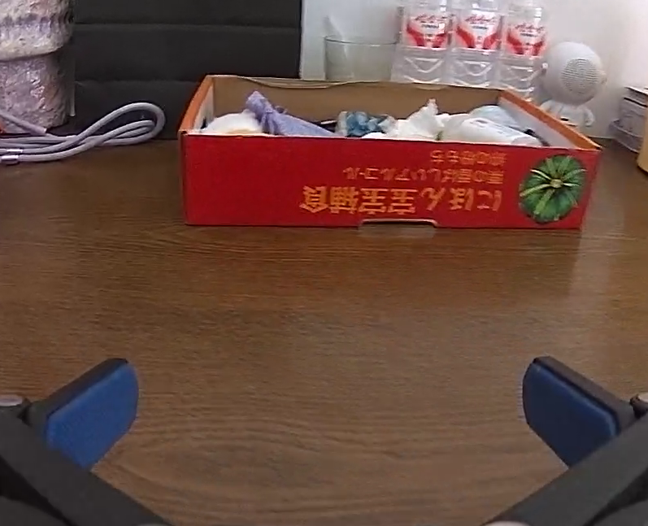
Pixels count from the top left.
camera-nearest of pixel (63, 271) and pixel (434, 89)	pixel (63, 271)
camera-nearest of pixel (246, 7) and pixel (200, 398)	pixel (200, 398)
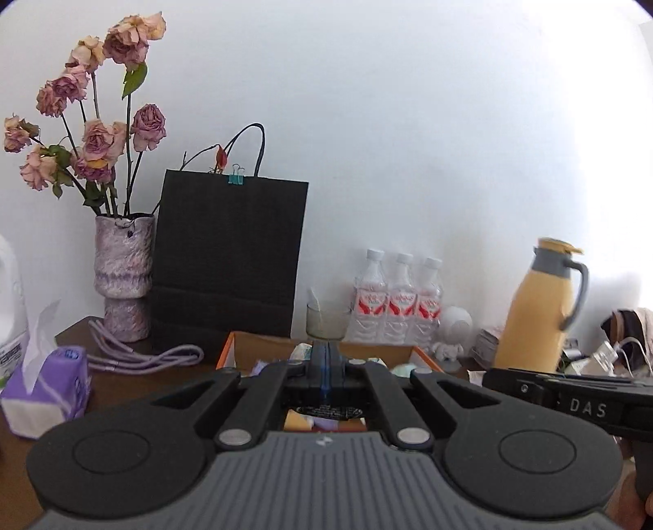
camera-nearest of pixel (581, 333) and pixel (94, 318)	pixel (94, 318)
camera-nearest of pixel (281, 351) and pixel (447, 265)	pixel (281, 351)
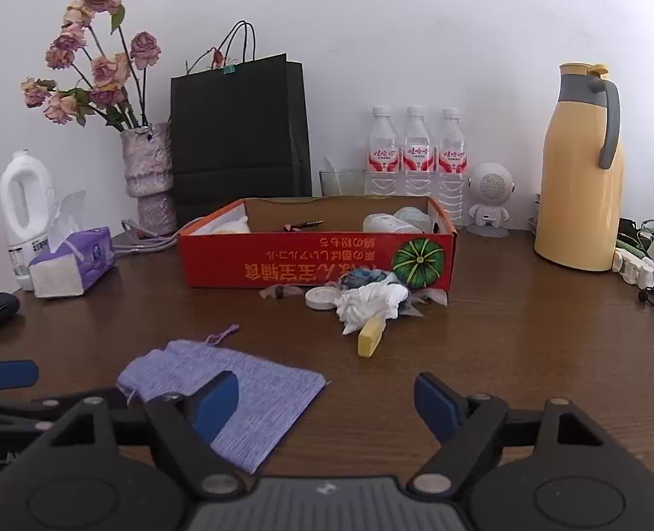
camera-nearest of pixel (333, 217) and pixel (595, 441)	pixel (595, 441)
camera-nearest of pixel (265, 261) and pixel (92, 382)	pixel (92, 382)
